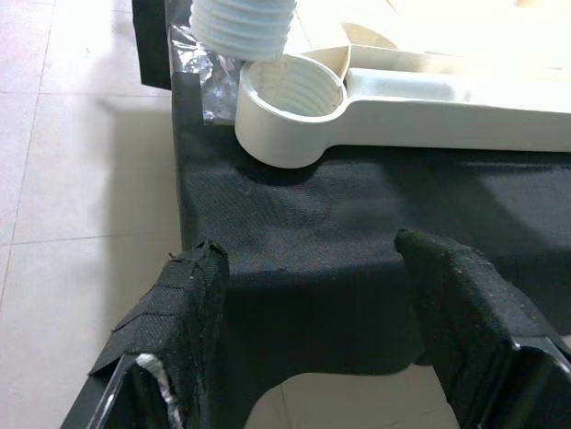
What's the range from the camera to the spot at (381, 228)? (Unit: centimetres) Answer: 20.7 centimetres
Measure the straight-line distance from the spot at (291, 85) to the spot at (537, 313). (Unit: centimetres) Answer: 17.9 centimetres
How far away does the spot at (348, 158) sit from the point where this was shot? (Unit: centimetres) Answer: 23.4 centimetres
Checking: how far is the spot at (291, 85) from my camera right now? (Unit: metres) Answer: 0.214 metres
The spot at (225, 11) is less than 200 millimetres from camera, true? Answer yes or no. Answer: Yes
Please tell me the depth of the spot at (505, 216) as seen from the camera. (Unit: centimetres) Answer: 24.6 centimetres
